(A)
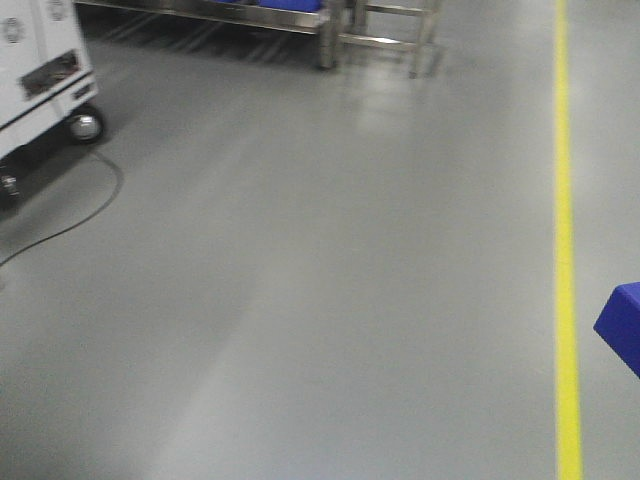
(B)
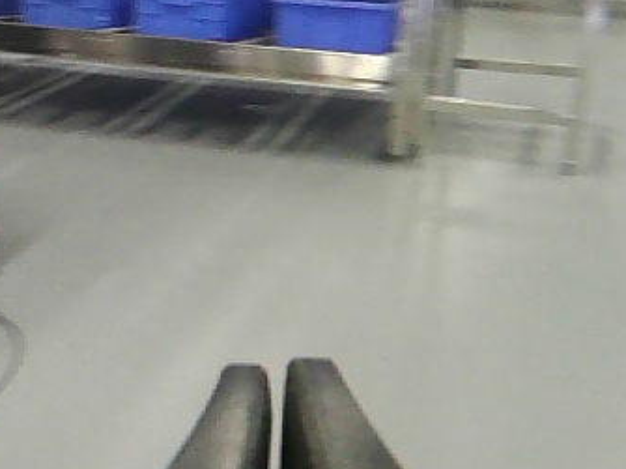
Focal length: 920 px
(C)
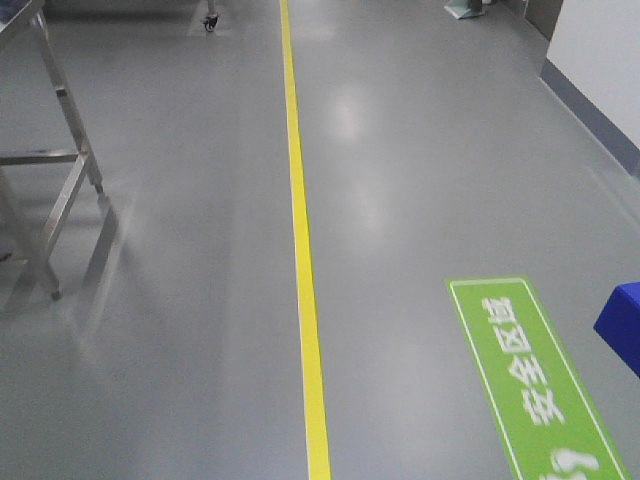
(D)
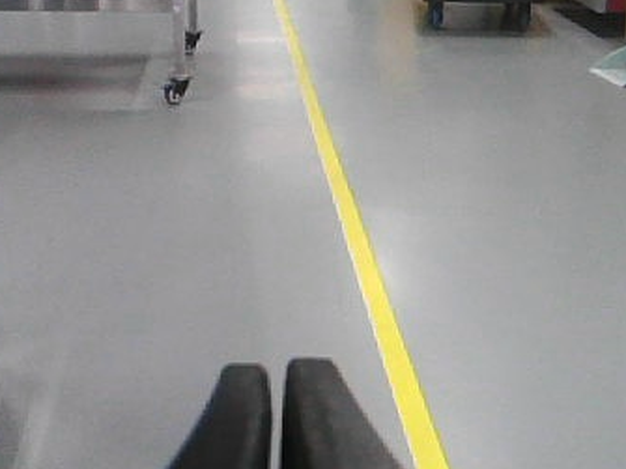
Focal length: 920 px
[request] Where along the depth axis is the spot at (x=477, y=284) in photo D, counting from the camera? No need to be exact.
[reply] around 2.2 meters
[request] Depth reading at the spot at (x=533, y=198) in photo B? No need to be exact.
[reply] around 2.7 meters
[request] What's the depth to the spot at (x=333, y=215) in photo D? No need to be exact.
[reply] around 2.5 meters
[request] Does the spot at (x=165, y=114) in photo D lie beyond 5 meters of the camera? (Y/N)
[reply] N
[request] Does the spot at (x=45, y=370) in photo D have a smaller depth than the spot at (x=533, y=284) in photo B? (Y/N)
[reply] Y
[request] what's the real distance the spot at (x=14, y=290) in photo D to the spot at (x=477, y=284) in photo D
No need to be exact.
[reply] around 1.1 meters
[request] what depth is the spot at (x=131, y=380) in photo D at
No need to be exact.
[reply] around 1.8 meters
